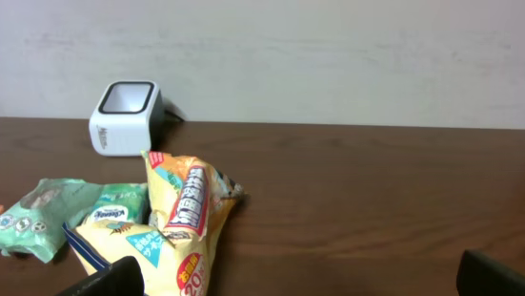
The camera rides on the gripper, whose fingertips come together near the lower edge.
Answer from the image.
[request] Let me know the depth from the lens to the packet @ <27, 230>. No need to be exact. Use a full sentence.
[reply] The packet @ <27, 230> sits 29 cm from the camera.
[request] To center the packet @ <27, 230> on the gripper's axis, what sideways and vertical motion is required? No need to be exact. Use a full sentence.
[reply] The sideways and vertical offset from the gripper's axis to the packet @ <27, 230> is 26 cm to the left and 10 cm down.
